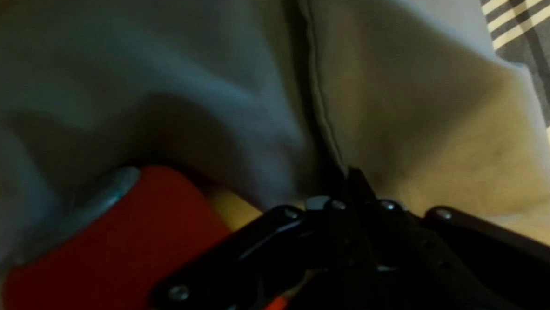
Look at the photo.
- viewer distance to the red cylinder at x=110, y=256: 11.2 cm
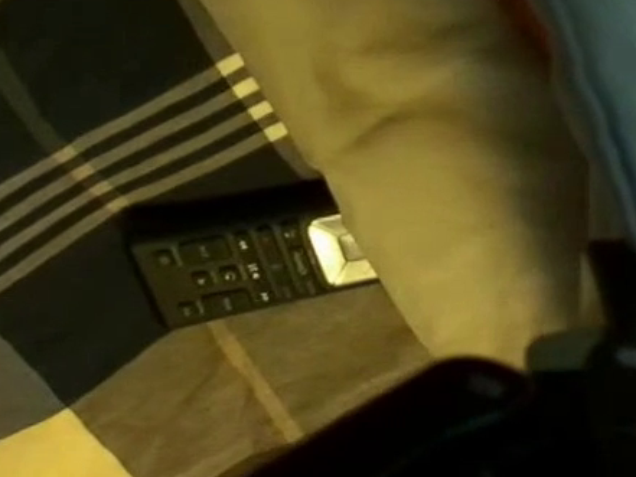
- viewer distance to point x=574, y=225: 40.0 cm
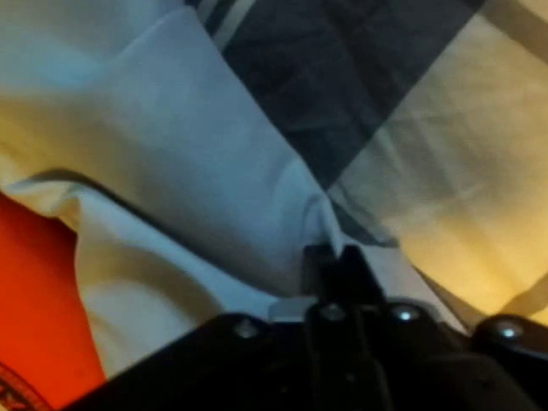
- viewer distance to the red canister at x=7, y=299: 21.9 cm
